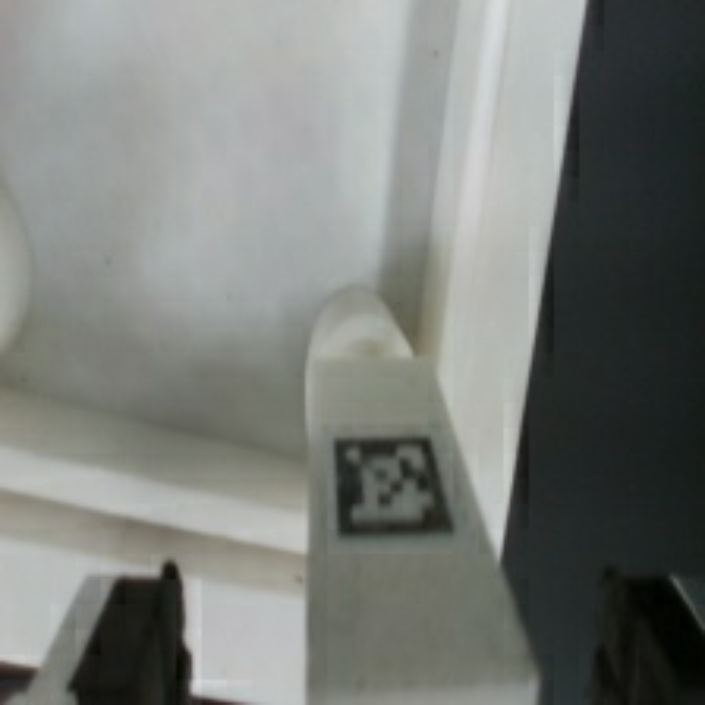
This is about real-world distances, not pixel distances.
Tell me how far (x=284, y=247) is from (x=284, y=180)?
0.011m

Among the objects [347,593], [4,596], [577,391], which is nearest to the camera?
[347,593]

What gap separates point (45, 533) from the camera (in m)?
0.131

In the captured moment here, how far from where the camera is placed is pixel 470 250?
0.137 meters

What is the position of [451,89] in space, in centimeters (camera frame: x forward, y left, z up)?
(15.4, -2.9, 4.5)

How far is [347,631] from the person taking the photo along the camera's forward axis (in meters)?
0.070

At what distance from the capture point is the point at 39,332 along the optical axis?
149 millimetres

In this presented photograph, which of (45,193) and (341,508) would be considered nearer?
(341,508)

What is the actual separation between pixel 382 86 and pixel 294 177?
0.032 metres

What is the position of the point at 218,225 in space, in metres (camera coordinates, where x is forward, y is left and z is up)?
(0.152, 0.043, 0.021)

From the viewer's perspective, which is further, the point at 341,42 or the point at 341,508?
the point at 341,42

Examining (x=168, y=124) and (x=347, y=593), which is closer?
(x=347, y=593)

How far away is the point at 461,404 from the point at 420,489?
55 mm

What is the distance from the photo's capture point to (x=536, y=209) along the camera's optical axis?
0.138 metres

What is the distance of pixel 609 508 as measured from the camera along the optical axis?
18.6 cm

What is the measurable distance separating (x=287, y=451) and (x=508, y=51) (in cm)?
9.5

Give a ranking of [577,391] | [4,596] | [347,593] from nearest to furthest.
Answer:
[347,593] < [4,596] < [577,391]

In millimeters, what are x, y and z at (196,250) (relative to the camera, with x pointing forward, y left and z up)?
(152, 49, 17)

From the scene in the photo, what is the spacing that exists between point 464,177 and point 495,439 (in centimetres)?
4.4

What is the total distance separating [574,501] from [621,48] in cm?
9.0

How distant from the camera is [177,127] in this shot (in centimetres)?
14.7

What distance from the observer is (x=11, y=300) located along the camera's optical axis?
13.7 cm

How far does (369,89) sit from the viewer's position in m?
0.153
